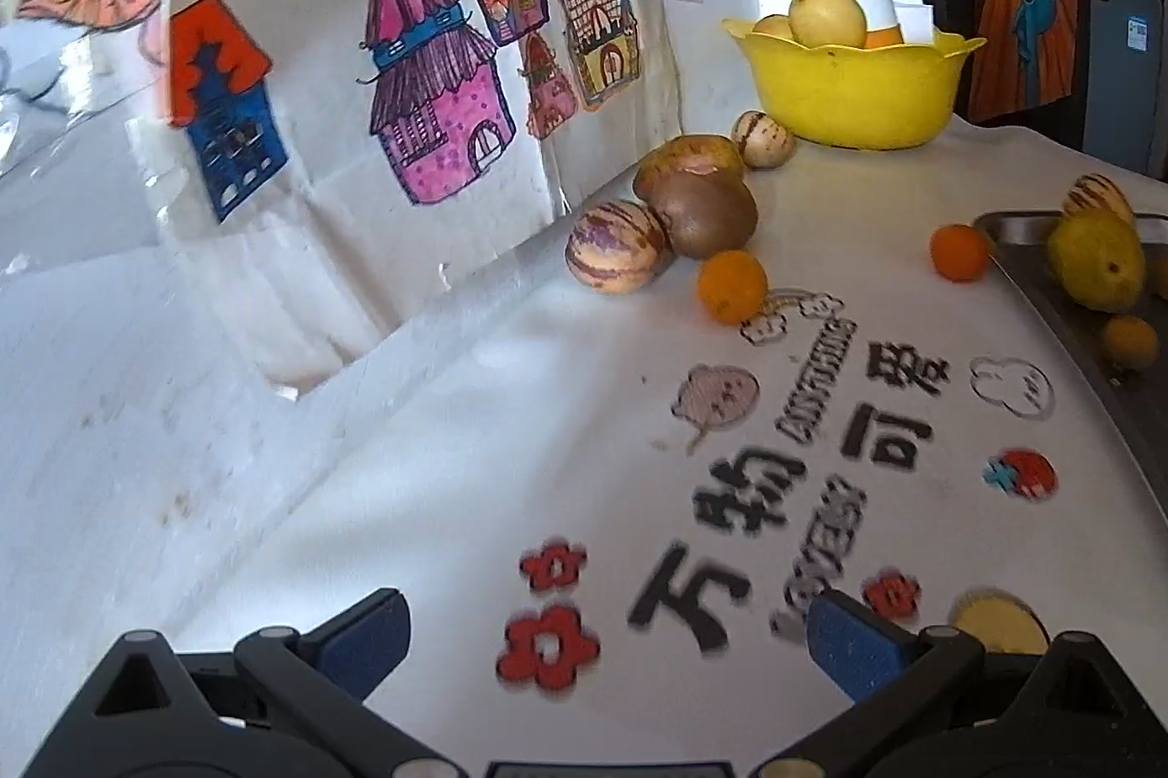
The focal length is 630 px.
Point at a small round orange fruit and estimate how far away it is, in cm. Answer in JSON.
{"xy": [730, 283], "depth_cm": 27.4}
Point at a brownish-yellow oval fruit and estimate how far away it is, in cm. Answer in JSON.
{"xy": [613, 249], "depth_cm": 29.5}
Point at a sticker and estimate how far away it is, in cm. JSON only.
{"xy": [1011, 382], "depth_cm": 23.2}
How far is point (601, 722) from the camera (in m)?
0.162
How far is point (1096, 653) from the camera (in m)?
0.074
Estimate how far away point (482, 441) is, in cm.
25.3
